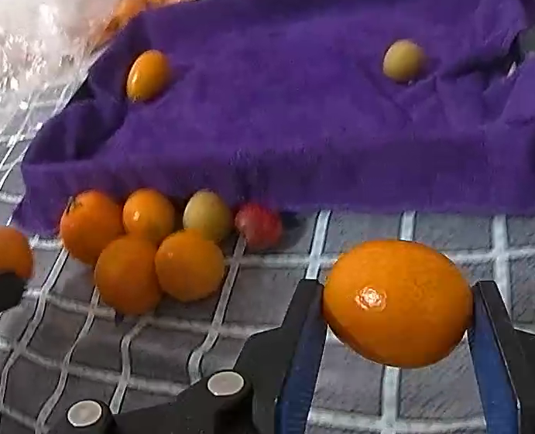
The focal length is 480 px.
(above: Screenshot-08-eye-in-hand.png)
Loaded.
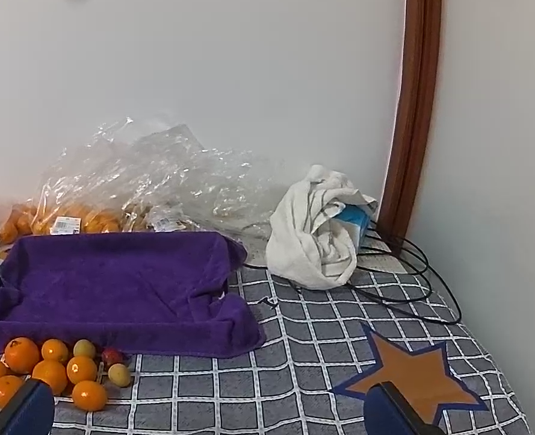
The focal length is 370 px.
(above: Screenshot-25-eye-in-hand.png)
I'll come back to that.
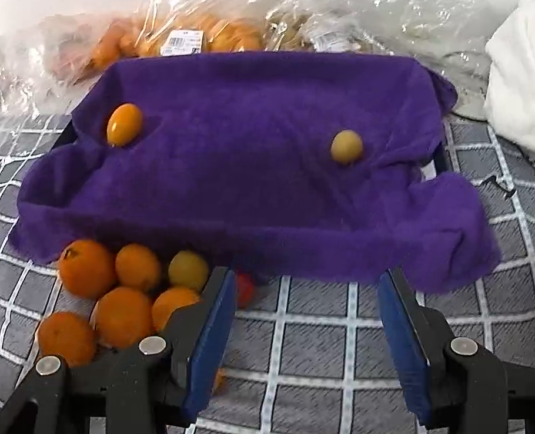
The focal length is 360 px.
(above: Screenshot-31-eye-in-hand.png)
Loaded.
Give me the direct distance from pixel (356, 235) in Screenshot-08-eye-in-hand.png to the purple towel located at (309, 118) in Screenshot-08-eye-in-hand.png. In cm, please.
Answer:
9 centimetres
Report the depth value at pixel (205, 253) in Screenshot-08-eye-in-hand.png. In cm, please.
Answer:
22 centimetres
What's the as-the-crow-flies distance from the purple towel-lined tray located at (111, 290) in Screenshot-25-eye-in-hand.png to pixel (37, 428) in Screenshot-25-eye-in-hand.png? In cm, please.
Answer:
42 centimetres
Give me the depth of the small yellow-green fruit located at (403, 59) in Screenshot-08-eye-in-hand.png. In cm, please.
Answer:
27 centimetres
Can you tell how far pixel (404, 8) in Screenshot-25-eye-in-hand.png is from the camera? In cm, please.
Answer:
63 centimetres
